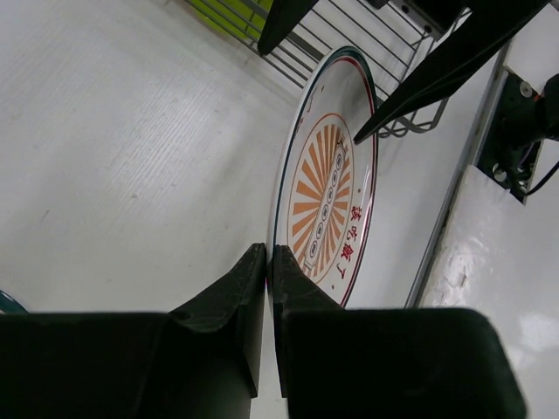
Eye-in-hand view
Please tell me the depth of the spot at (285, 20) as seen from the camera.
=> 21.8 cm.
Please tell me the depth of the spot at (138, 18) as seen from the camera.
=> 37.7 cm.
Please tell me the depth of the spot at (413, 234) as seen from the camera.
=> 48.0 cm.
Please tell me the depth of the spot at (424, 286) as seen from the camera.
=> 47.5 cm.
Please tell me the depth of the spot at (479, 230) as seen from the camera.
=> 52.0 cm.
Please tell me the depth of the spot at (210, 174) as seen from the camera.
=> 38.7 cm.
